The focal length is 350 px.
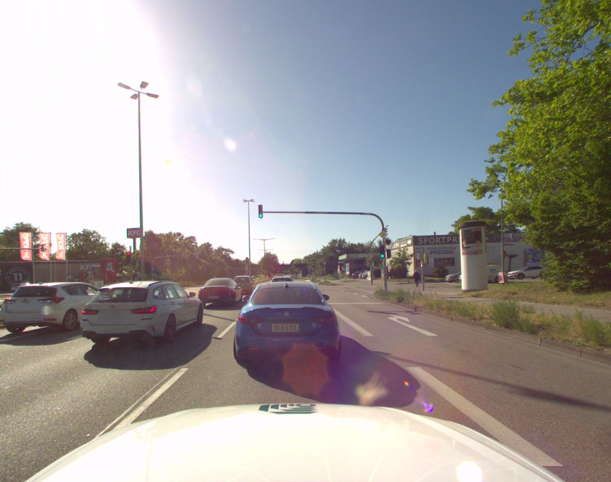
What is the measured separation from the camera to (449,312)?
12.3m

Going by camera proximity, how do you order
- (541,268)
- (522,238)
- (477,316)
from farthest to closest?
(522,238), (541,268), (477,316)

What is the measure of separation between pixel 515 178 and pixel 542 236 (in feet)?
10.7

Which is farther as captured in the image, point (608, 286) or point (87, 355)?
point (608, 286)

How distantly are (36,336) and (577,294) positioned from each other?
58.6ft

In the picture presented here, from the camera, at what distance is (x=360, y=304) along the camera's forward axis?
1794 centimetres

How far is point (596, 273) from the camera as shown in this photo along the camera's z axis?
1296cm

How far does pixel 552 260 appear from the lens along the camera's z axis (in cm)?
1454

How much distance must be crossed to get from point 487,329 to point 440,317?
2853 millimetres

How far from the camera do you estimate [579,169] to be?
12.9 metres

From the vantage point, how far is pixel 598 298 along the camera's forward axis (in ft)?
39.8

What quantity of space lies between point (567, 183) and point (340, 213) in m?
11.4

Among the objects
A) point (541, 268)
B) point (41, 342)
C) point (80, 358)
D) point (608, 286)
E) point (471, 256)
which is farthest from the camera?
point (471, 256)

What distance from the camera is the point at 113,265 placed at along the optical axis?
235ft

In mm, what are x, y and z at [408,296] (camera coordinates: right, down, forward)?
(5014, 2777, 17523)

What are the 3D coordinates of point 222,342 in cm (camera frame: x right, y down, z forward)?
(-192, 231, 767)

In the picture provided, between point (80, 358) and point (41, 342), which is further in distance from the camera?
point (41, 342)

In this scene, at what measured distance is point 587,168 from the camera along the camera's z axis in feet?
41.9

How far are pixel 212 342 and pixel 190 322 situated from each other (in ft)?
7.00

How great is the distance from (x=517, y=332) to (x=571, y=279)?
25.3ft

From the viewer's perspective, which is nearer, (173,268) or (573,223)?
(573,223)

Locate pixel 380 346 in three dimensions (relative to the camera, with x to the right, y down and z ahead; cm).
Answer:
(156, 221, 732)

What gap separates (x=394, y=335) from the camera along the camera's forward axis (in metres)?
8.76
